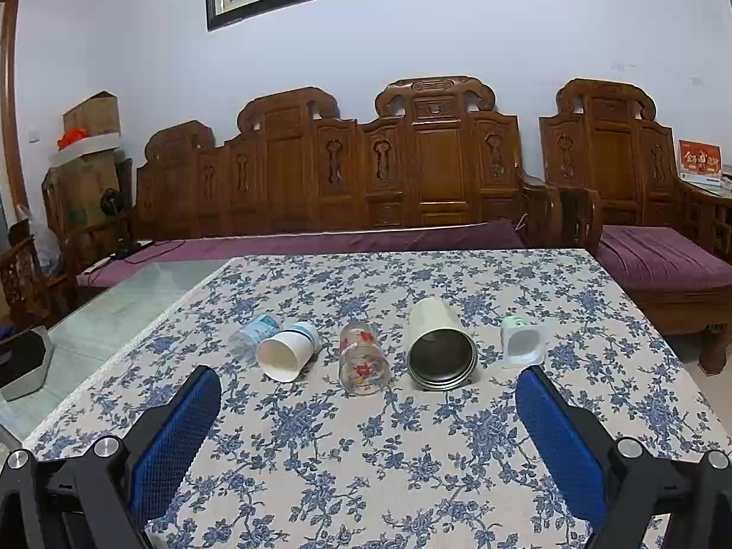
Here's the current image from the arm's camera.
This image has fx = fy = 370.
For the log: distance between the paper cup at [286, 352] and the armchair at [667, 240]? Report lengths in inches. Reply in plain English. Approximately 55 in.
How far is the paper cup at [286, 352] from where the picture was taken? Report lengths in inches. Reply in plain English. Looks like 19 in.
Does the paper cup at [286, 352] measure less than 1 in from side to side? No
